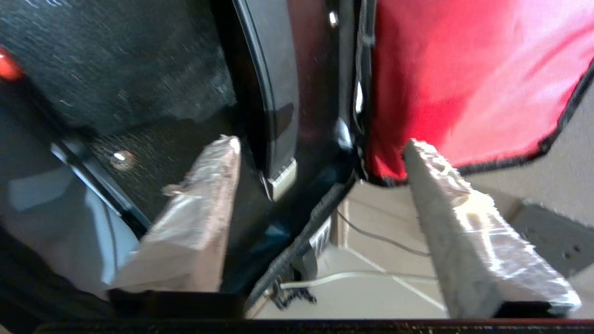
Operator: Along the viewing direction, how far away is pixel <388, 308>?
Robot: 71.2 cm
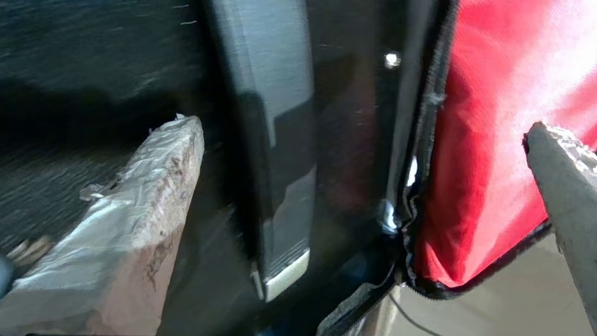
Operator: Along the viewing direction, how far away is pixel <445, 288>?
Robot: 25.0 cm
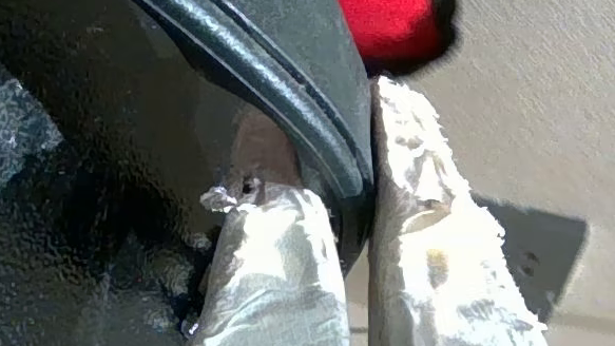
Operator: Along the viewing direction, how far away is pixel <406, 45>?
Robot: 25.7 cm
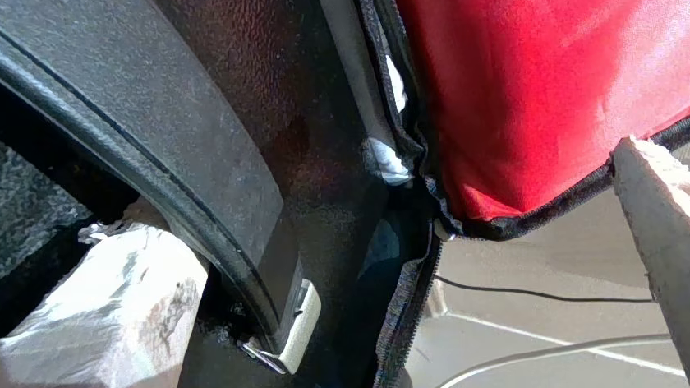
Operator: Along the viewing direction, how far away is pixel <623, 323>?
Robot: 49.8 cm
